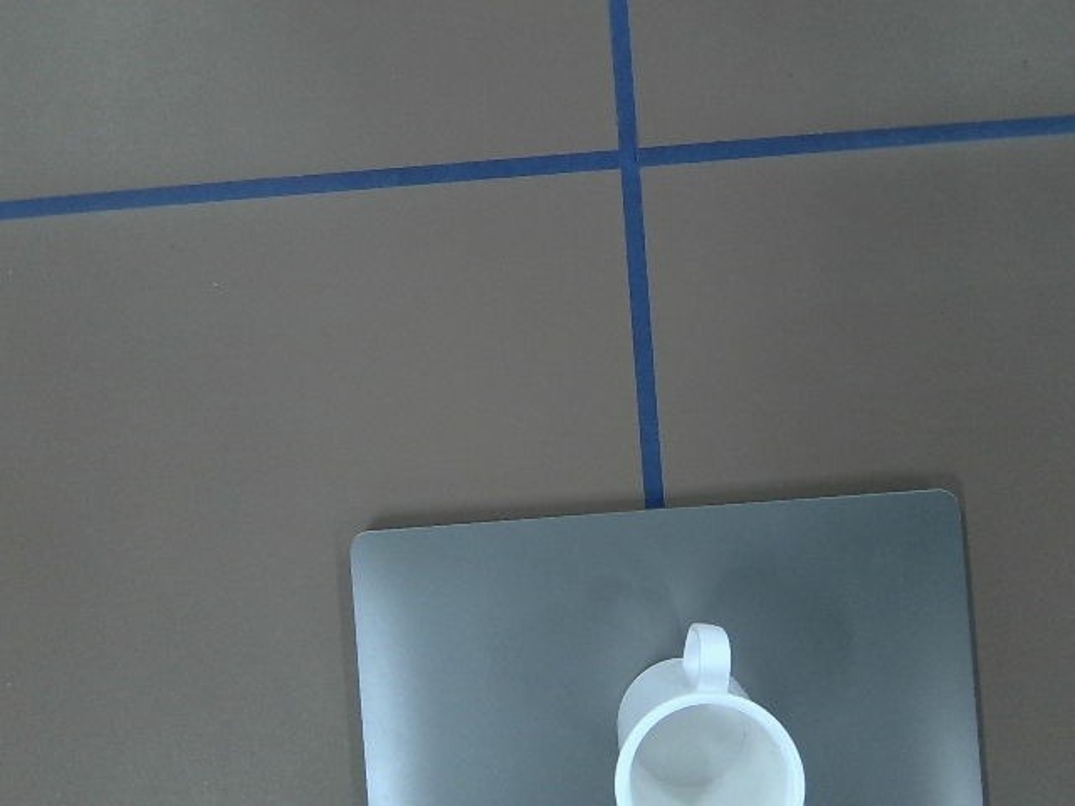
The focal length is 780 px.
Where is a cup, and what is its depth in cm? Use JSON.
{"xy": [707, 764], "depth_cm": 38.4}
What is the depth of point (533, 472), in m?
0.407
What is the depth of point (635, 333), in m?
0.405
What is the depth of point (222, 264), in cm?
41.3
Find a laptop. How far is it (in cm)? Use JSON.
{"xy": [503, 657], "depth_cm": 39.6}
